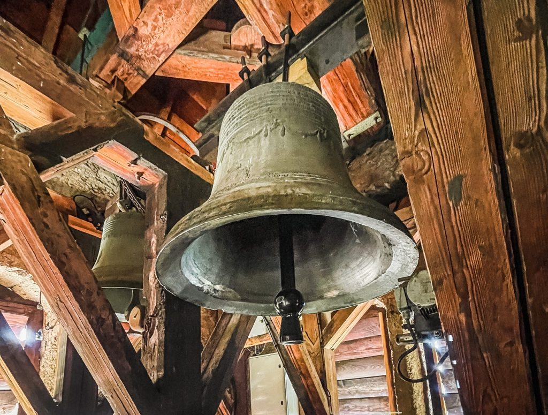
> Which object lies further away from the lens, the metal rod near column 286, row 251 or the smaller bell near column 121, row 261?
smaller bell
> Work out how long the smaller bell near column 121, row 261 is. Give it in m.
0.60
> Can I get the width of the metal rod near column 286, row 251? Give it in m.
0.05
